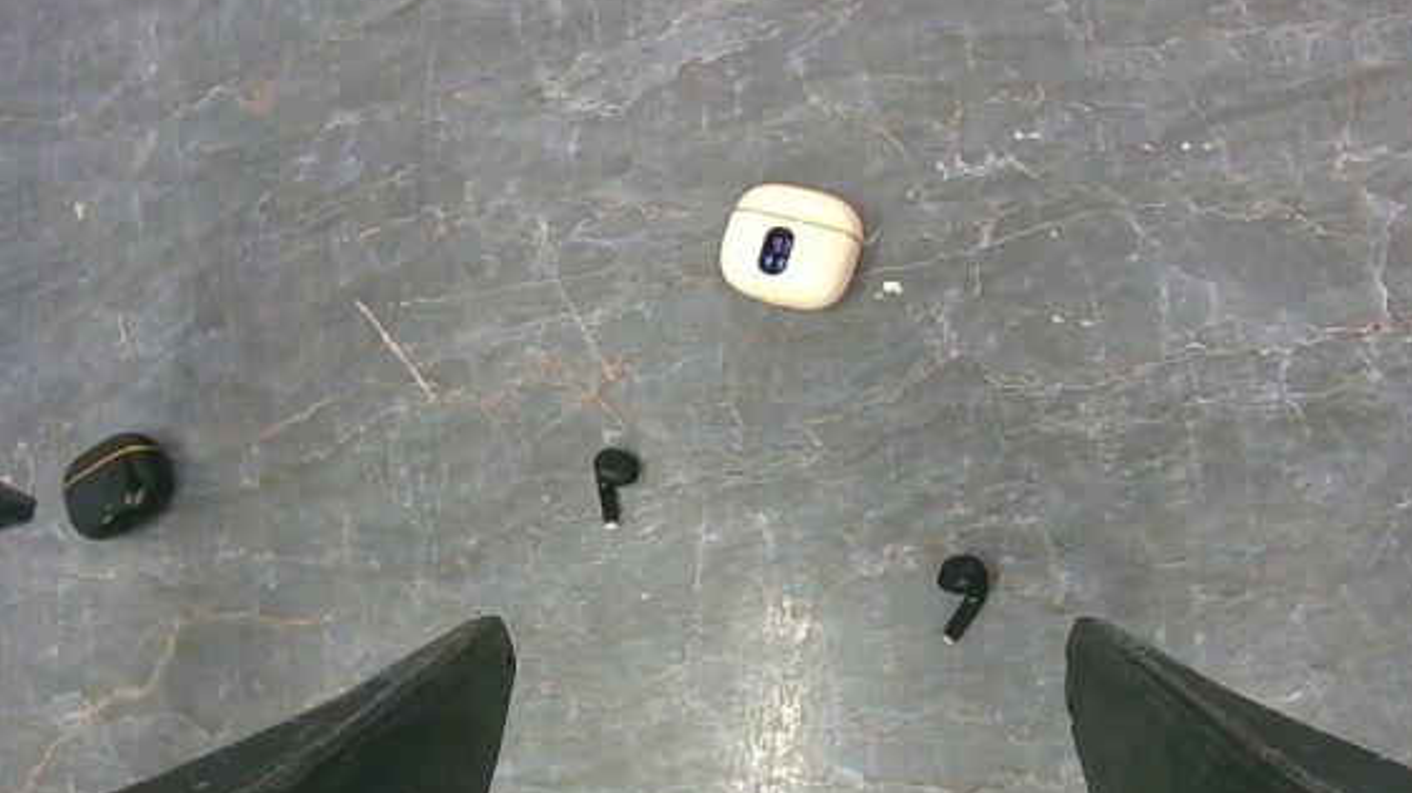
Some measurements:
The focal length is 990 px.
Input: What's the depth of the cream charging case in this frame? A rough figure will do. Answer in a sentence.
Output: The scene depth at the cream charging case is 37 cm.
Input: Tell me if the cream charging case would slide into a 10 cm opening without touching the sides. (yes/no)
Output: Yes
